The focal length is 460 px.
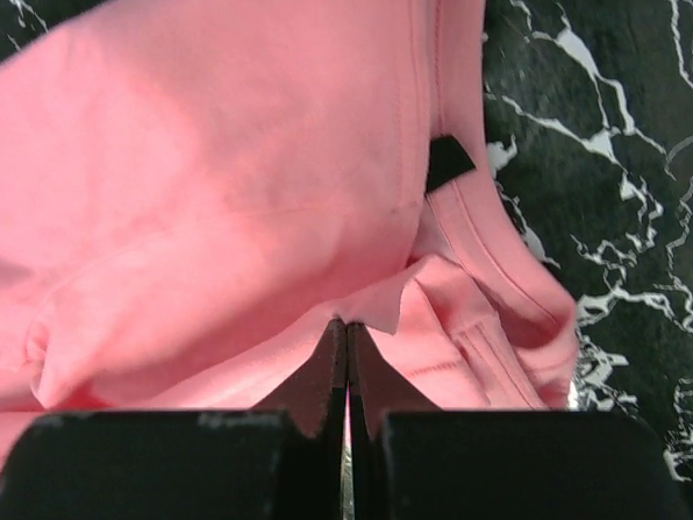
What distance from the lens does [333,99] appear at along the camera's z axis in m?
0.148

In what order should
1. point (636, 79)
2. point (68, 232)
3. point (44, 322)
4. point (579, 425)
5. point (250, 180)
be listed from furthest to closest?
point (44, 322) → point (68, 232) → point (250, 180) → point (636, 79) → point (579, 425)

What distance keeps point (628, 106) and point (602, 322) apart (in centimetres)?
8.8

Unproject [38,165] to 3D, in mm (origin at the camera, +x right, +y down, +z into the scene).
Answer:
(-118, -36, 175)

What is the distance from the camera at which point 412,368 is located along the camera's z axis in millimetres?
185

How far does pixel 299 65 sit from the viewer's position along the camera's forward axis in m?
0.144

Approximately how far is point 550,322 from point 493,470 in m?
0.164

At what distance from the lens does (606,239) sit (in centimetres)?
16.6

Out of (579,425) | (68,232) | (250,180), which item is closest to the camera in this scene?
(579,425)

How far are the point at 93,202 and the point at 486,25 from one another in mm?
155

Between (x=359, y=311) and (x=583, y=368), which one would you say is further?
(x=583, y=368)

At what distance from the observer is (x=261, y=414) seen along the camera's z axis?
0.113ft

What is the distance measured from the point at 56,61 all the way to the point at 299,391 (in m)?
0.141

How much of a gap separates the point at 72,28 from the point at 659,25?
0.582 feet

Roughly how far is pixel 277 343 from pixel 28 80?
130mm

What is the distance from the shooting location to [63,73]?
154 millimetres

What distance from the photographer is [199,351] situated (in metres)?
0.217

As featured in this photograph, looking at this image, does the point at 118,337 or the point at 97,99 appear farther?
the point at 118,337

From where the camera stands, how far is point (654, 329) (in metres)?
0.183

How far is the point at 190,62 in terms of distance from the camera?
5.83 inches

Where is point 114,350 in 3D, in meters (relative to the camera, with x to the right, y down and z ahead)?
(-0.113, 0.044, 0.220)

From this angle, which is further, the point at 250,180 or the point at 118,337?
the point at 118,337

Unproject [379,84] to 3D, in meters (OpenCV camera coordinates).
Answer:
(0.010, -0.055, 0.144)
